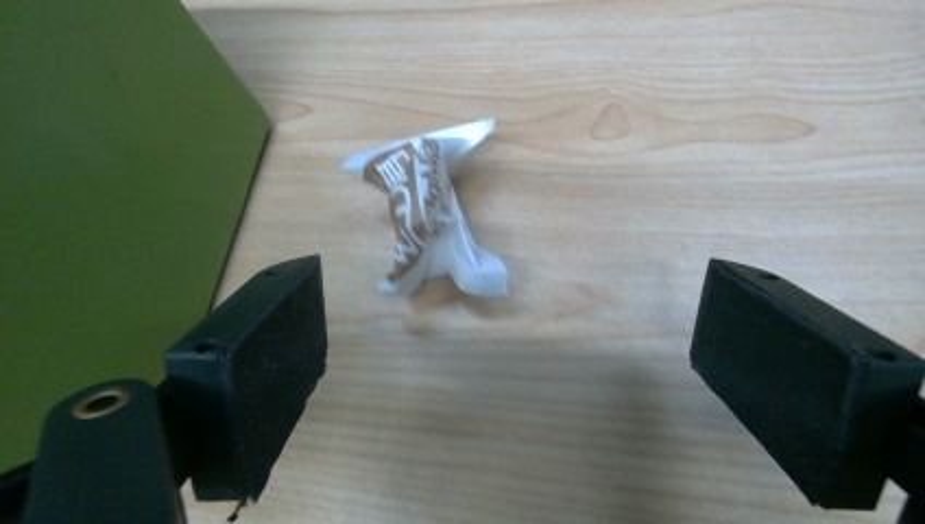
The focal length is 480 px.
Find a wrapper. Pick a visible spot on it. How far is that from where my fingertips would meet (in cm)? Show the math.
Where the fingertips would meet: pixel (498, 298), depth ≈ 11.2 cm
Wrapper: pixel (406, 167), depth ≈ 12.2 cm
Forward = object depth - fingertip depth = 12.2 - 11.2 = 1.0 cm
Right of the fingertips ≈ -2.3 cm
Down from the fingertips ≈ -3.3 cm
Total distance = √(forward² + right² + down²) = √(1.0² + (-2.3)² + (-3.3)²) = 4.1 cm
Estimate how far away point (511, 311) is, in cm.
13.2
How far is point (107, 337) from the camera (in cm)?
11.0
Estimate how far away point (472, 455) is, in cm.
11.9
